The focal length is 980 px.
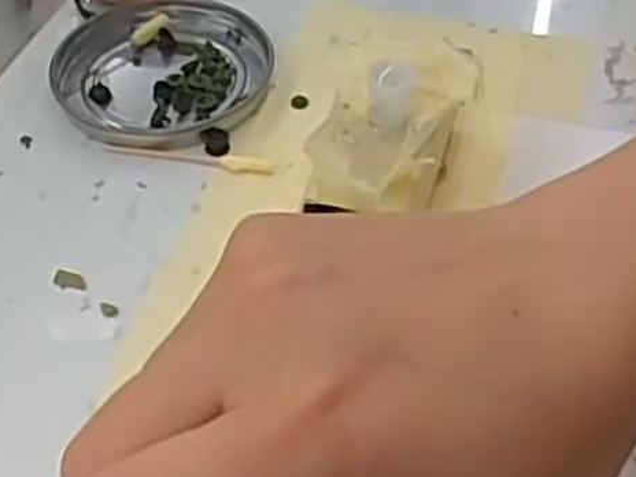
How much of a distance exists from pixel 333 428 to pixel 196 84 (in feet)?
0.713

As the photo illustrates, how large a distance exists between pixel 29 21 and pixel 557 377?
278 millimetres

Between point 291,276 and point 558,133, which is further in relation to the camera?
point 558,133

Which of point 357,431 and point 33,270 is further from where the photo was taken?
point 33,270

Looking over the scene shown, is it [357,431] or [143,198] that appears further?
[143,198]

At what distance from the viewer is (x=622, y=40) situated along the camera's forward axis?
36.9cm

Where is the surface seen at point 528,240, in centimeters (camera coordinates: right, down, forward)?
(4.1, 0.0, 19.5)

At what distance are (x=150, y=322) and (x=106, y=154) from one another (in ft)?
0.241

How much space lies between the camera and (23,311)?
28.4 centimetres

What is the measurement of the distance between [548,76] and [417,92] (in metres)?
0.080

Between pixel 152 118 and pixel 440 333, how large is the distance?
19.5 centimetres

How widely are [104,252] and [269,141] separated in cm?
7.1

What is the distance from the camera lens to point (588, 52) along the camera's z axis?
14.39 inches

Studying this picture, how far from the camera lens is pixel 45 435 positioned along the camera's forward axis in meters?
0.256

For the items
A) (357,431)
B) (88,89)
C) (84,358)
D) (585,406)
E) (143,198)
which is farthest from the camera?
(88,89)

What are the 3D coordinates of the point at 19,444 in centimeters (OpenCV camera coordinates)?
(-7.8, 5.4, 25.5)

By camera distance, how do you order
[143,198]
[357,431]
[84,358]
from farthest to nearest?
[143,198] > [84,358] > [357,431]

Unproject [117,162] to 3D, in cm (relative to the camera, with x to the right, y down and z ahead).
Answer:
(-6.7, -2.5, 32.5)

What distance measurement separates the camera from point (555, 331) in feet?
0.586

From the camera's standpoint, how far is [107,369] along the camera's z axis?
27.2cm

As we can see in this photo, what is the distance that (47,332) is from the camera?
0.278 m

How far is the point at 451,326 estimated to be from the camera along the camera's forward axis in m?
0.173

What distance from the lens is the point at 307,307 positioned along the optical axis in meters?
0.166
